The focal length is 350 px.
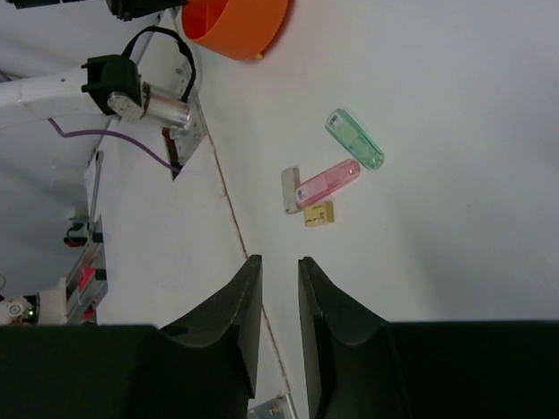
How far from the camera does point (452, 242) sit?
0.288 metres

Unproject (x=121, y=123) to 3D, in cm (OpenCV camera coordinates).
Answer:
(-41.6, -22.7, 93.5)

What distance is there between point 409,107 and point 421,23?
0.264 ft

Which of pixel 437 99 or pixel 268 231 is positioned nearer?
pixel 437 99

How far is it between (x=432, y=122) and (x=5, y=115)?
611 mm

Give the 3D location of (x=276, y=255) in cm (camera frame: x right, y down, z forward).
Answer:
(-0.3, 5.7, 44.3)

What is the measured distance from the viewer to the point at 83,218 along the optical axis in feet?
4.479

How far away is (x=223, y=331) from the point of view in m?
0.075

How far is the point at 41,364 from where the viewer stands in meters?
0.032

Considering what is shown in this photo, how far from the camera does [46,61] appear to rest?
0.869 metres

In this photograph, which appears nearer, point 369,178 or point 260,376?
point 369,178

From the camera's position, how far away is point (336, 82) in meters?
0.405

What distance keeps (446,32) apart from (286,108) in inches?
8.11

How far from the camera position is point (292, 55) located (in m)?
0.466

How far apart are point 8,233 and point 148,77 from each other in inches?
37.34

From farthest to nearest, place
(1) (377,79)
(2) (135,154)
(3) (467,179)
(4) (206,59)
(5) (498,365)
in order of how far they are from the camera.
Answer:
(2) (135,154) > (4) (206,59) > (1) (377,79) > (3) (467,179) > (5) (498,365)

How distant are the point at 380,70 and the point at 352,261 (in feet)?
0.650

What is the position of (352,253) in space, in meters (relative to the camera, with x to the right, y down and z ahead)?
(0.075, 0.045, 0.361)

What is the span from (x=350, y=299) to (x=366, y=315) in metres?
0.012

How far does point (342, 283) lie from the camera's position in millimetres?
365

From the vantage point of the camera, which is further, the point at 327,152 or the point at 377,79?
the point at 327,152

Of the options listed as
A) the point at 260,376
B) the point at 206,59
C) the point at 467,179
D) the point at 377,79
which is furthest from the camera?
the point at 206,59

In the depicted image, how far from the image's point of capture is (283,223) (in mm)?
442
